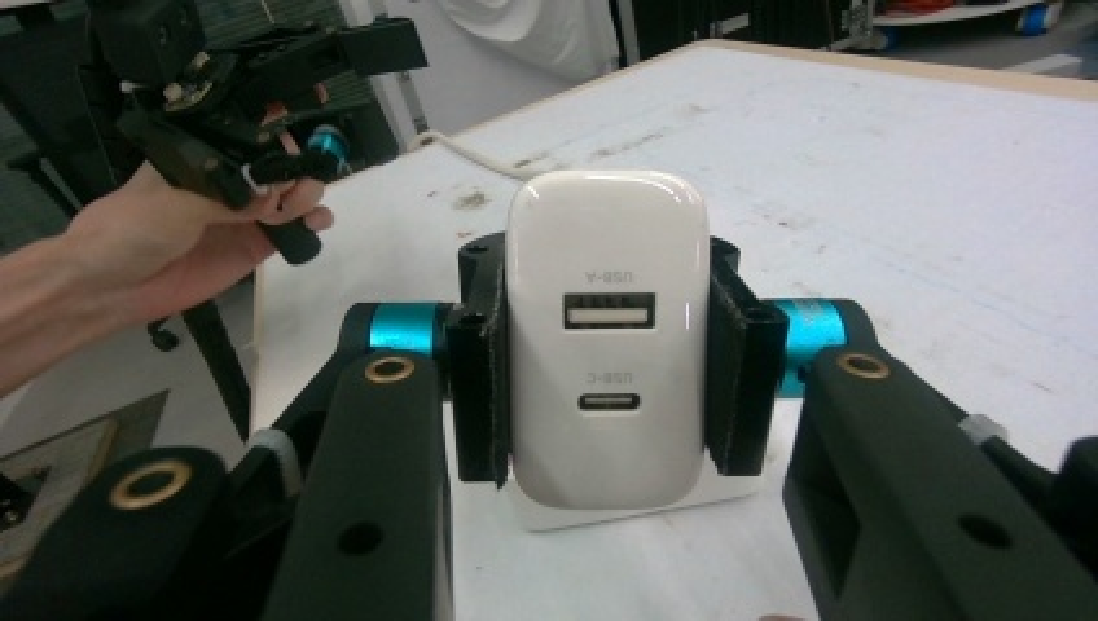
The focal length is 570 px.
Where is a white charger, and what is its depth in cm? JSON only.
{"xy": [607, 228], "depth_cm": 9.0}
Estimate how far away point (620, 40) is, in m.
1.817
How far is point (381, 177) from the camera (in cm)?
54.4
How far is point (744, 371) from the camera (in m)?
0.084
